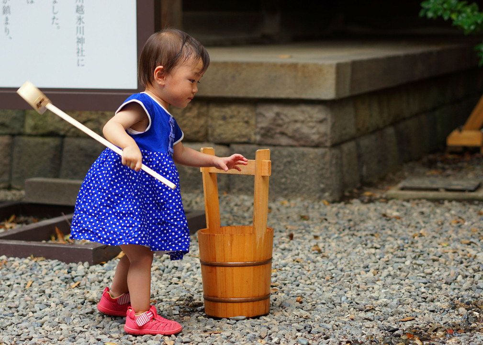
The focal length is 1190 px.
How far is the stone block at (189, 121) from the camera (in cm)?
902.0
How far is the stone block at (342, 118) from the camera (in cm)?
890.6
